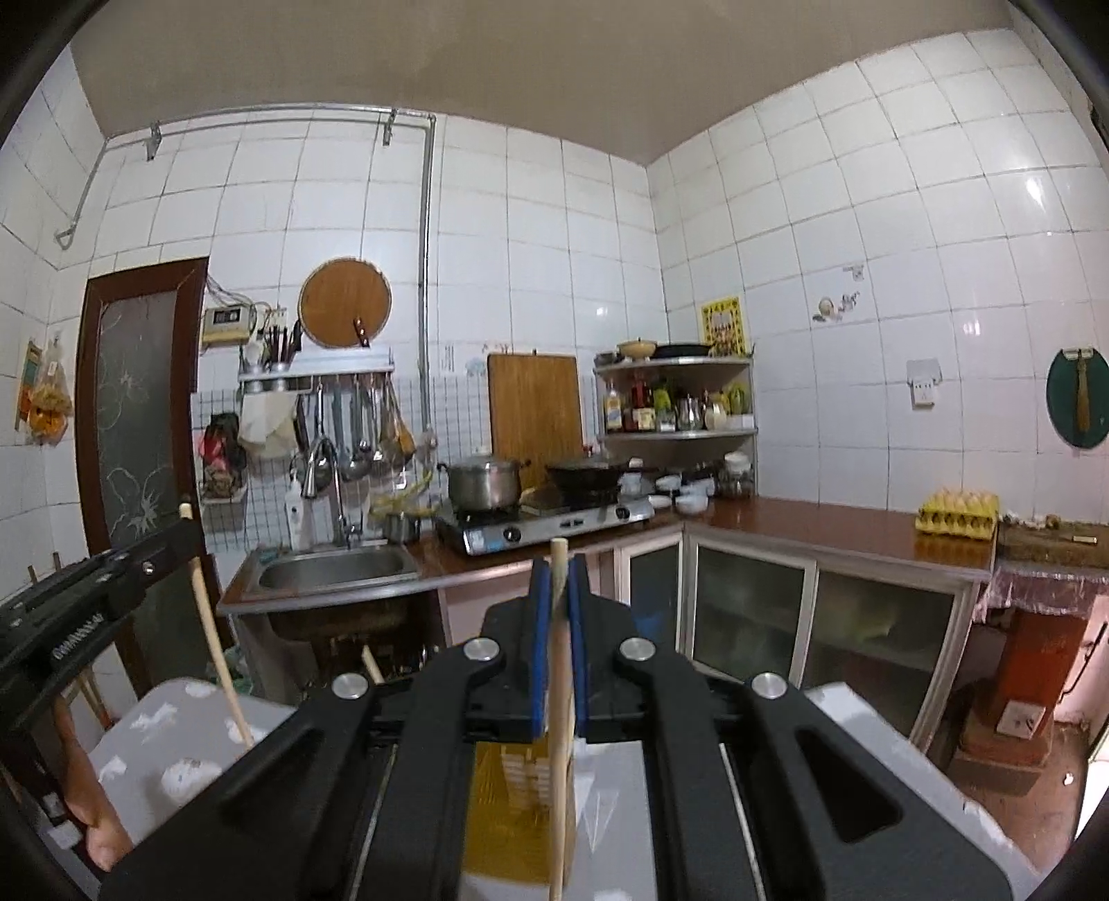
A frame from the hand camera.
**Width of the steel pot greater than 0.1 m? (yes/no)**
yes

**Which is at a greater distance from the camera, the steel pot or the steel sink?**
The steel pot sits farther back.

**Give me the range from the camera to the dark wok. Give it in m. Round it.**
Somewhere near 1.5 m.

